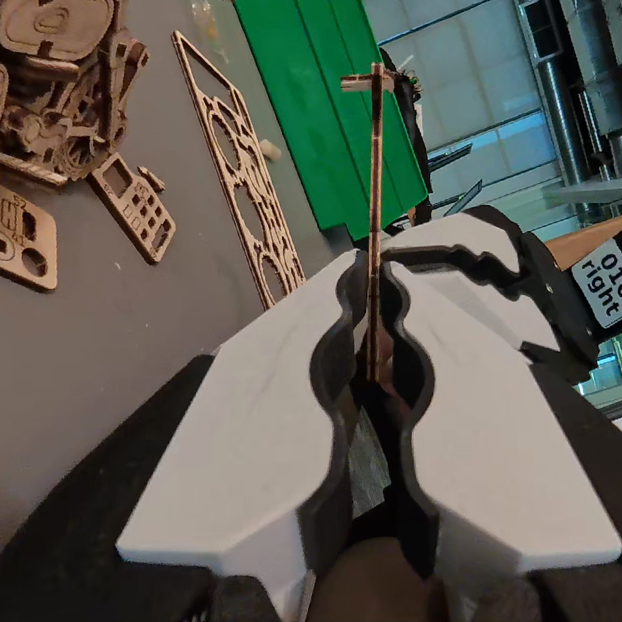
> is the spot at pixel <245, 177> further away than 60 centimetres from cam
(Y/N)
N
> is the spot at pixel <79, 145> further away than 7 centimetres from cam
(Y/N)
Y
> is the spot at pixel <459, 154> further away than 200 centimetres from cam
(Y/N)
Y
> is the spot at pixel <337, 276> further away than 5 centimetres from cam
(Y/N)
Y
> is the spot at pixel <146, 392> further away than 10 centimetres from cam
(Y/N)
Y
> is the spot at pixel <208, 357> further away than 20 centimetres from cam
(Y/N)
N
